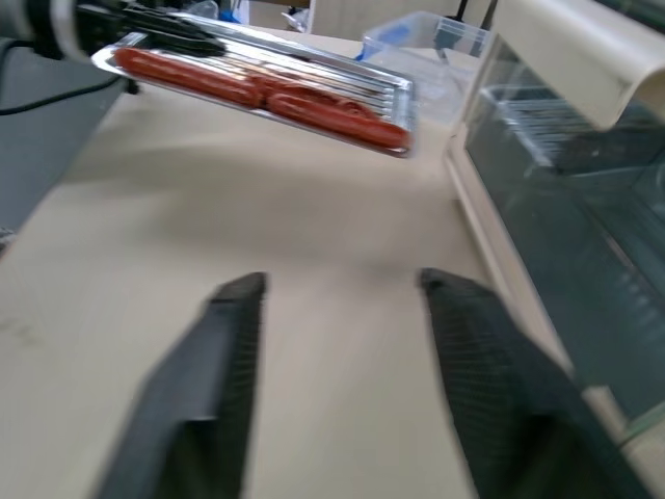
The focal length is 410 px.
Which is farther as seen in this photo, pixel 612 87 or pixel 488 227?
pixel 488 227

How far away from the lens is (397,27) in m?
0.548

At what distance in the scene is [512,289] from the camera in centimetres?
24.2

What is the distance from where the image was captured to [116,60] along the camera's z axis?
240 millimetres

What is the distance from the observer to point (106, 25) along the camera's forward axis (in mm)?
283

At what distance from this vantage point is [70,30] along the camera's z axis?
0.930 ft

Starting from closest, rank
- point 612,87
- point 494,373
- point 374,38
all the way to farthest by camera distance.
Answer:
1. point 494,373
2. point 612,87
3. point 374,38

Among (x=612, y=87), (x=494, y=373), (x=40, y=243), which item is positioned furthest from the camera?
(x=40, y=243)

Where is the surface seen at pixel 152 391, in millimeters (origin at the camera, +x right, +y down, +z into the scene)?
(-26, 21, 61)

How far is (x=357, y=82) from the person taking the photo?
32.3 centimetres

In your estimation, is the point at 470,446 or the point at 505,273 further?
the point at 505,273

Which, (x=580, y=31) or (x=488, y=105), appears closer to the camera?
(x=580, y=31)

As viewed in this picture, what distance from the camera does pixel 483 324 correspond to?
0.229ft

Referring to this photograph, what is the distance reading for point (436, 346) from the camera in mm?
90

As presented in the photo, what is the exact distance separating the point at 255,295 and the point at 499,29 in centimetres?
22.7

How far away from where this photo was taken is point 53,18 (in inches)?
10.96

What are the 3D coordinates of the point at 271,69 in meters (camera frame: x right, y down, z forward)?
(-0.042, -0.138, 0.313)

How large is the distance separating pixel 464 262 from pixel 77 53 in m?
0.323

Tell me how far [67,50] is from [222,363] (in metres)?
0.333

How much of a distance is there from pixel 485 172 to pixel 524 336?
26.7cm

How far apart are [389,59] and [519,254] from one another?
0.326 metres

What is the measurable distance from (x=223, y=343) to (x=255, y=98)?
210 mm

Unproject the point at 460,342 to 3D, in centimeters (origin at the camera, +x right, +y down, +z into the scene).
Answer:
(2.4, 1.7, 7.4)
